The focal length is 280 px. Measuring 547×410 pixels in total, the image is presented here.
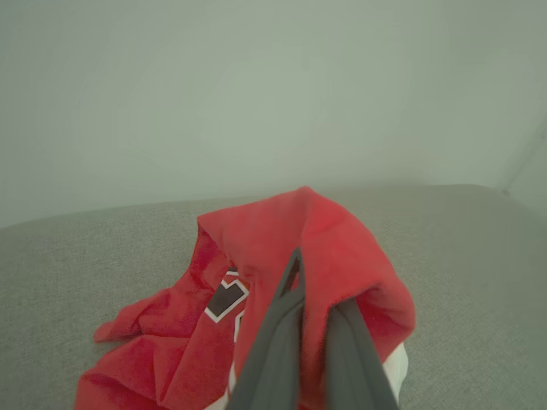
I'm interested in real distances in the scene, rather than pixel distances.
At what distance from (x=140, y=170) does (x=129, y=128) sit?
0.061 metres

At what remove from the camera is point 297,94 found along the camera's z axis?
0.447m

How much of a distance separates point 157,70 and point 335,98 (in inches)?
10.36

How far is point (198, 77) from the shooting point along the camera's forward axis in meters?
0.393

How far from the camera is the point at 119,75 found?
36.8cm

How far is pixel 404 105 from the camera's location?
1.696 feet

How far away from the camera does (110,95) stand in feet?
1.240

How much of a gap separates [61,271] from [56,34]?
0.263 metres

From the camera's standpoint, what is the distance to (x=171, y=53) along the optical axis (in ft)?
1.207

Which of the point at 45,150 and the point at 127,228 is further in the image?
the point at 45,150

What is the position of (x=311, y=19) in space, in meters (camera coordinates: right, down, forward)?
(0.052, -0.248, 0.389)

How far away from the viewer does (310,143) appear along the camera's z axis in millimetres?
508

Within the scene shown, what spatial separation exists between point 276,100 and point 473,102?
43.0 centimetres

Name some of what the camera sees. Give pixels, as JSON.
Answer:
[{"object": "seat", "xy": [515, 296]}]

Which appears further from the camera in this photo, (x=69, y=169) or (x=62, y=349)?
(x=69, y=169)

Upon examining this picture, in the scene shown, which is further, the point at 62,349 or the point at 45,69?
the point at 45,69

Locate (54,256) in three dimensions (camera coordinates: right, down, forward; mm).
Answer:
(-169, 41, 233)

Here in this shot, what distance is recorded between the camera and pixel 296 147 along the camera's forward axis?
501 mm
